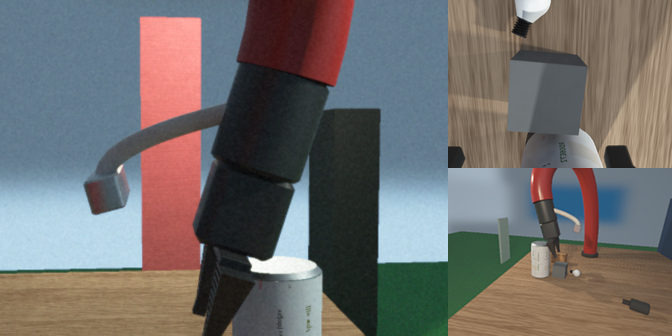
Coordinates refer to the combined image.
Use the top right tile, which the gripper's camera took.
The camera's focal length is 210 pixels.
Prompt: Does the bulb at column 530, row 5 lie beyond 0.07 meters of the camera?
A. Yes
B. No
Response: A

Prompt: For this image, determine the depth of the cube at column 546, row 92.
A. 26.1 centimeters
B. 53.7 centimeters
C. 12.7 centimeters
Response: C

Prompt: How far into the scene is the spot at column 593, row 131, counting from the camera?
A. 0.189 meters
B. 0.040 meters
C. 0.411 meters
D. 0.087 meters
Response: A

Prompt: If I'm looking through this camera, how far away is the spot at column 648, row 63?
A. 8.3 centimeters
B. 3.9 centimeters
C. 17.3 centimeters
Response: C

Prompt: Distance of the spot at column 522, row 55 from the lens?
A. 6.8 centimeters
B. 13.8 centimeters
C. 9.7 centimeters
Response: B

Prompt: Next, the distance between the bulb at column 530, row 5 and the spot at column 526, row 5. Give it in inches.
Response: 0.1 inches

